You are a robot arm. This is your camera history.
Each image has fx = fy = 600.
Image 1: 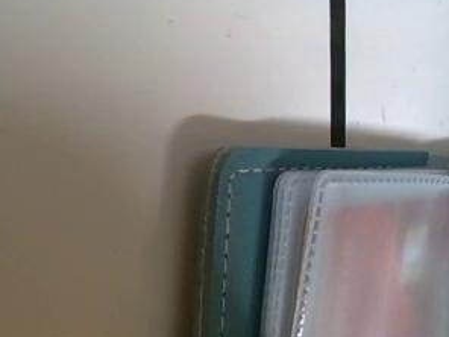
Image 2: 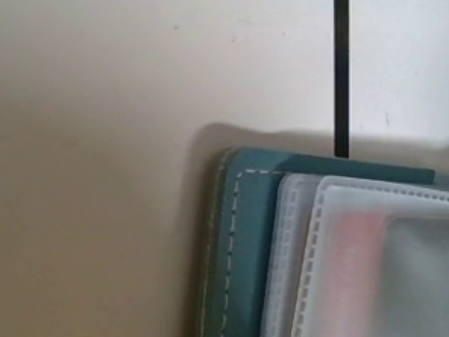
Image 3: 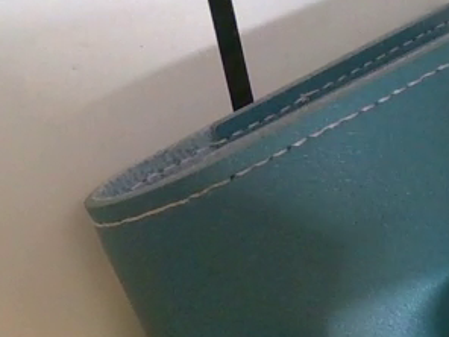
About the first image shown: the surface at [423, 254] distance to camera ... 4 inches
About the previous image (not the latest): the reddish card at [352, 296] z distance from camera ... 4 inches
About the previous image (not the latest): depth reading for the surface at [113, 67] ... 3 inches
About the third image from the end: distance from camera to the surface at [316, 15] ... 4 inches
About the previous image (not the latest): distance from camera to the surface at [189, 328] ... 4 inches
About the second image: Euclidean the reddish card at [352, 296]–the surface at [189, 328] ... 1 inch
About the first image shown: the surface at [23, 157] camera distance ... 3 inches
